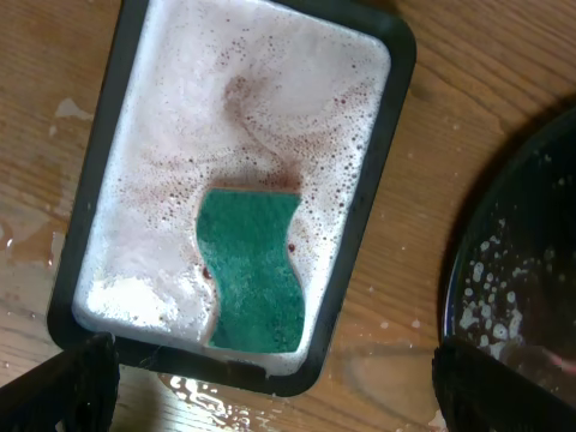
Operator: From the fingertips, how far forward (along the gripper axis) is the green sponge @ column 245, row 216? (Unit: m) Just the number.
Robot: 0.174
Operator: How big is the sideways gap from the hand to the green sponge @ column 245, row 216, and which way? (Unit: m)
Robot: 0.021 left
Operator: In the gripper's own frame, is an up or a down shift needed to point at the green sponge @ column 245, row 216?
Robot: down
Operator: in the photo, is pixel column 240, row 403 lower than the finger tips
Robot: yes
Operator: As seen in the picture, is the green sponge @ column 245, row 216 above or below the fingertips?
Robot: above
